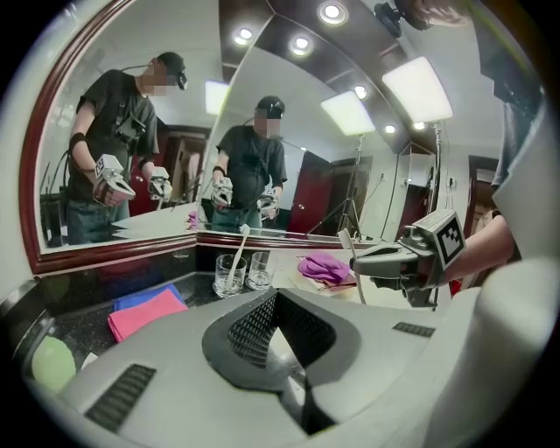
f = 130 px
(1) Along the viewing direction, how far away is the spot at pixel (265,291)?
Solution: 4 in
(2) I want to know how far the spot at pixel (348,297) is from the camera.
Solution: 15 in
(3) How far is the spot at pixel (305,178) from where the picture was taken?
Solution: 75 in
(4) At what distance from the camera does the spot at pixel (199,250) appear?
Solution: 14 in
(5) Does the spot at pixel (154,251) appear deeper in the image than the spot at pixel (264,322)? (yes/no)
Solution: yes
(6) How far is the spot at pixel (289,332) from where the picture was taken?
Solution: 3 in
(7) need distance the spot at pixel (154,251) to the spot at pixel (265,291)
Solution: 12 in
